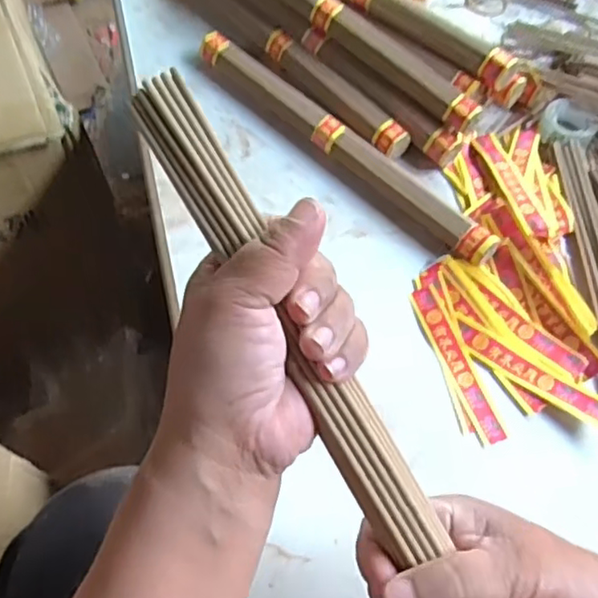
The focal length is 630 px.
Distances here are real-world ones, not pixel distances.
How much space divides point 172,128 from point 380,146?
0.974 feet

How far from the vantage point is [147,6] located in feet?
2.076

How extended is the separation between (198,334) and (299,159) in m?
0.321

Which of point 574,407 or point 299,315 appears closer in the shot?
point 299,315

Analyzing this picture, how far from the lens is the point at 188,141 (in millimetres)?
252

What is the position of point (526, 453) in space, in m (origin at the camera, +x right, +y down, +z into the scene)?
(0.146, 0.099, 0.405)

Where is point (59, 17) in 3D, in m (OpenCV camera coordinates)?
(-0.473, -0.556, 1.233)

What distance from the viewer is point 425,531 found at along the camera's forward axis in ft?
0.827

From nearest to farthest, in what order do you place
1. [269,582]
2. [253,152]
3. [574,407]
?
1. [269,582]
2. [574,407]
3. [253,152]

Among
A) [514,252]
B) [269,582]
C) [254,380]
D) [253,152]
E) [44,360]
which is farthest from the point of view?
[44,360]

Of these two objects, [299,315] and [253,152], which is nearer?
[299,315]

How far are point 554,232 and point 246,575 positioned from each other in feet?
1.154

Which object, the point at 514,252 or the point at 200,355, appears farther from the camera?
the point at 514,252

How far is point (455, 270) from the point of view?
461 millimetres

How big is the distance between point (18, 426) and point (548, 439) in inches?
21.97

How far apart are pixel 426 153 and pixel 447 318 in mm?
156

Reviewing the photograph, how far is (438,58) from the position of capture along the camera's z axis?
1.737 feet

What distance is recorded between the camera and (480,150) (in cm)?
53.2

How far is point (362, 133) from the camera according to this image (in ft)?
1.739

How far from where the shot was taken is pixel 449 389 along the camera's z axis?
425 mm

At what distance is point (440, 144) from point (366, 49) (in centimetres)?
11.0

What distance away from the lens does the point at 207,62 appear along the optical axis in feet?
1.874

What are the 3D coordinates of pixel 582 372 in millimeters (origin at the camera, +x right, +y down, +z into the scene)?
(192, 50, 427)
